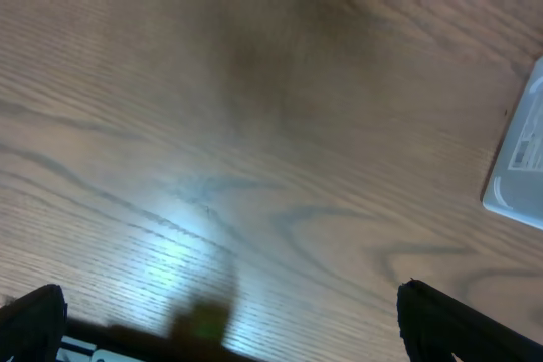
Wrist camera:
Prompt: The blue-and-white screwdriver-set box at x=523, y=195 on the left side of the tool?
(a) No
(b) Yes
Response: (a) No

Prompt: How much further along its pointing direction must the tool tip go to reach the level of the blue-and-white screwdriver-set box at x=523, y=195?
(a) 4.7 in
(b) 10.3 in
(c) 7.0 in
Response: (c) 7.0 in

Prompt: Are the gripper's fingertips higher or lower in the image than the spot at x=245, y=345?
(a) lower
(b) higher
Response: (b) higher

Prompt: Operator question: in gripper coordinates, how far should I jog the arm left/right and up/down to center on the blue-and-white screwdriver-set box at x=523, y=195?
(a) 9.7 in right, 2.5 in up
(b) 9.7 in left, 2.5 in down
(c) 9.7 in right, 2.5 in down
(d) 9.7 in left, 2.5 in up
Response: (c) 9.7 in right, 2.5 in down

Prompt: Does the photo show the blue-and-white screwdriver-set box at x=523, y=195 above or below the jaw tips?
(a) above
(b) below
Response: (a) above

